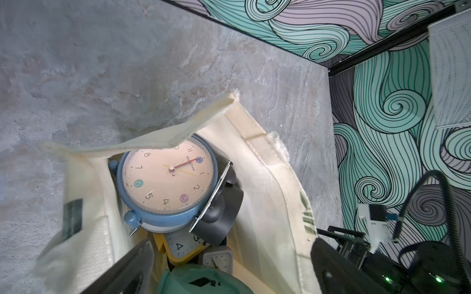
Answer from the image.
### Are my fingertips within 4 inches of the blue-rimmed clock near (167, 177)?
no

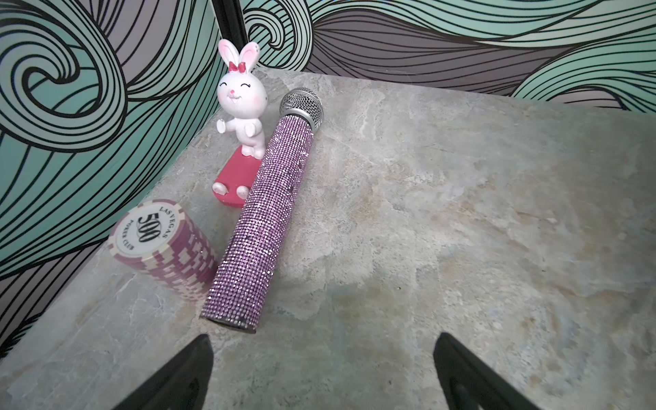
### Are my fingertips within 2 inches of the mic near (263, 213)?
no

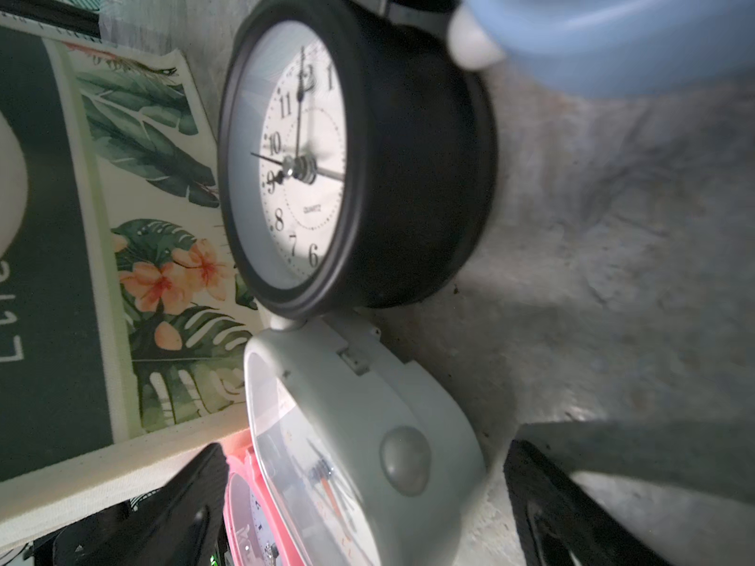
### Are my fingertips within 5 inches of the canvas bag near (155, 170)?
no

